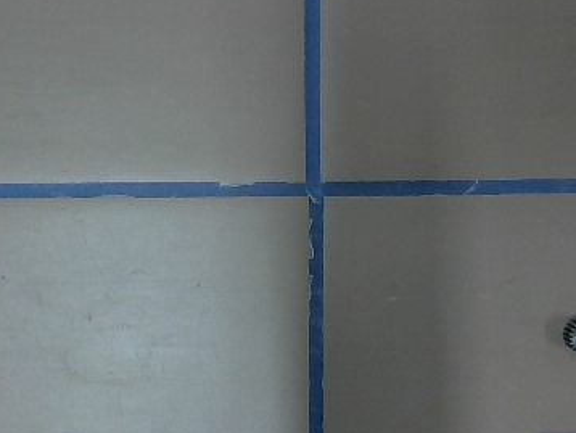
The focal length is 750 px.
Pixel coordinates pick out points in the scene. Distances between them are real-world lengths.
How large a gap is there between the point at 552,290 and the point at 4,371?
14.62 inches

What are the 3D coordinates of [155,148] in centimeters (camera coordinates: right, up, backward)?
(-8.8, 4.5, -48.8)

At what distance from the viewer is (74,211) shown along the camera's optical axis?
48.9cm

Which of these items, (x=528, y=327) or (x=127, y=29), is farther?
(x=528, y=327)

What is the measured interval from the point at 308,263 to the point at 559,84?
0.20 meters

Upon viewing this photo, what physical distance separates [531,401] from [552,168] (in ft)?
0.52

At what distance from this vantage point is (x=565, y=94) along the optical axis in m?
0.50

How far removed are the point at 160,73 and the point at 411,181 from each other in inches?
7.09

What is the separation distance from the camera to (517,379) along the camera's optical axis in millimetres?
514

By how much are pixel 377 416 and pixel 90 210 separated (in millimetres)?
237

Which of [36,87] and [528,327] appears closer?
[36,87]

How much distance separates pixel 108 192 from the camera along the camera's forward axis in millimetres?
489

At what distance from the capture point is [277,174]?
19.41 inches

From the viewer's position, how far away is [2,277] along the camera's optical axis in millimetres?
492

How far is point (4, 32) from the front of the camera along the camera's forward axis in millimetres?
476

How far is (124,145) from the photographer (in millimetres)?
487

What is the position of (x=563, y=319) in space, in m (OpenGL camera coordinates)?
(0.183, -0.068, -0.512)

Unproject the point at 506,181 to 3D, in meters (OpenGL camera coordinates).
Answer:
(0.143, 0.024, -0.500)

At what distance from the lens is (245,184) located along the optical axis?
493 millimetres

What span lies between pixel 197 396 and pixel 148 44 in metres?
0.24
